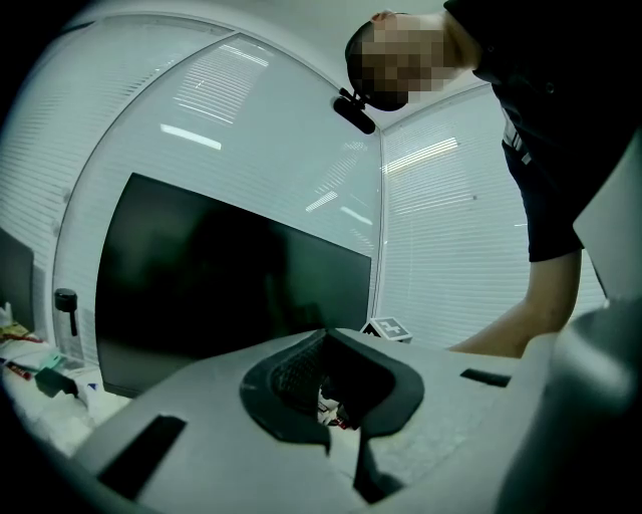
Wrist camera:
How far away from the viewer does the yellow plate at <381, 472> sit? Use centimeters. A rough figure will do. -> I don't see a yellow plate.
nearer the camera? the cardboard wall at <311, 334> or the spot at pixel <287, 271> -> I can't find the cardboard wall in this picture.
Tell me how far into the scene the monitor at <221, 281> sits, measured from the camera. Use centimeters. A rough figure will do. -> 23 centimeters
